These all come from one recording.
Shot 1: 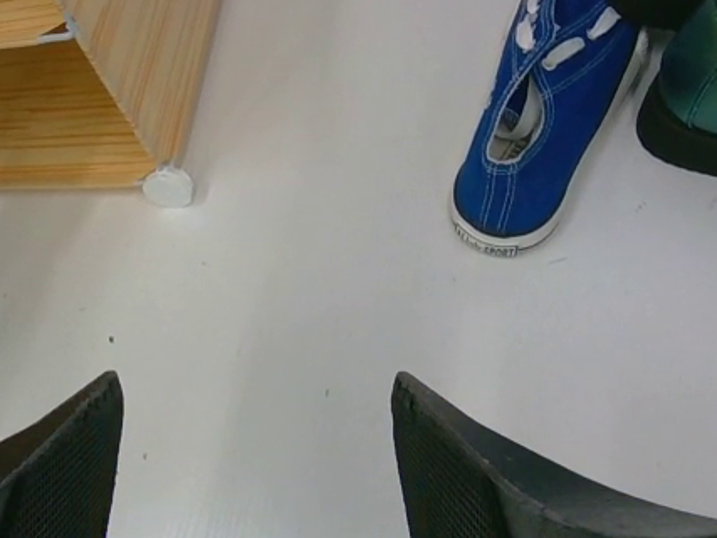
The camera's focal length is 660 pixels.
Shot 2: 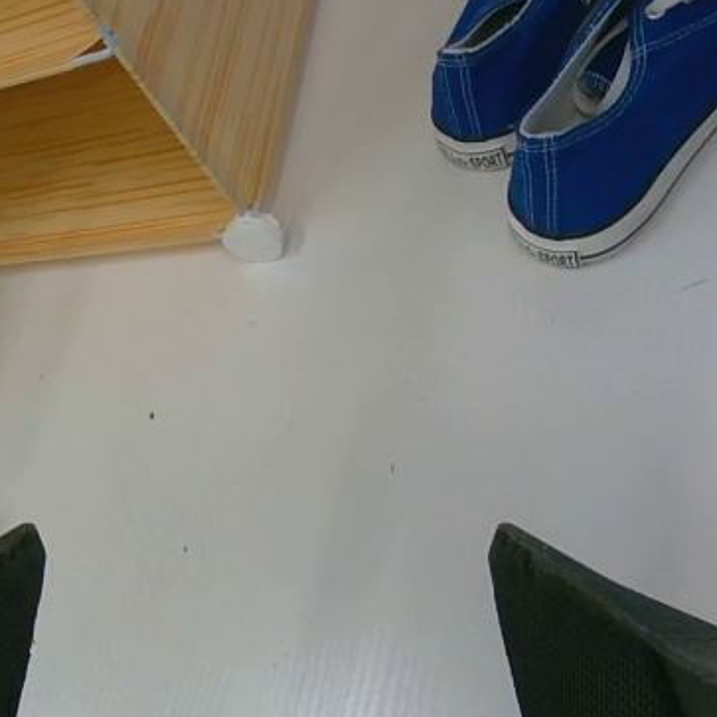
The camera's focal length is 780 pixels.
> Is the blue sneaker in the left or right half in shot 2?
Right.
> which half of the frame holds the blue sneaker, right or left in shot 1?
Right.
